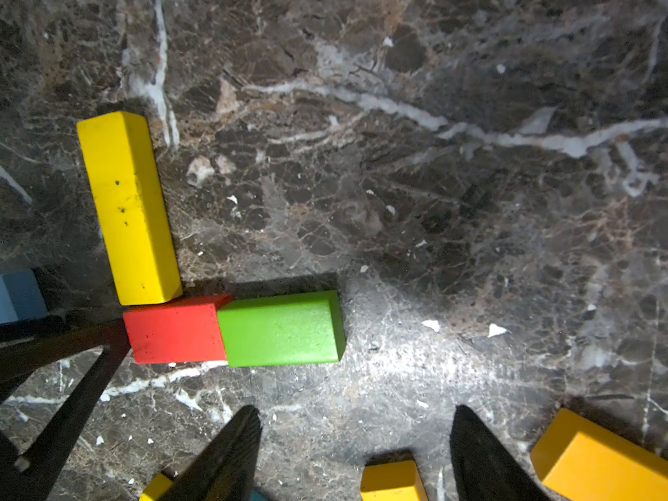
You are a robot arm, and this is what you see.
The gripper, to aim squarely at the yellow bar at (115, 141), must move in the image up.
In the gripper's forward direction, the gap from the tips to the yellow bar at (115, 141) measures 0.083 meters.
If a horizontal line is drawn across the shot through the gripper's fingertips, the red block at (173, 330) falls above it.
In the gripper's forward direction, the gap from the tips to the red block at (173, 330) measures 0.055 meters.
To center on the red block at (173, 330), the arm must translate left.
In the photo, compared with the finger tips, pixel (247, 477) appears lower.
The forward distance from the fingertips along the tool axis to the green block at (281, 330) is 0.045 meters.
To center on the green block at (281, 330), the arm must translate left.
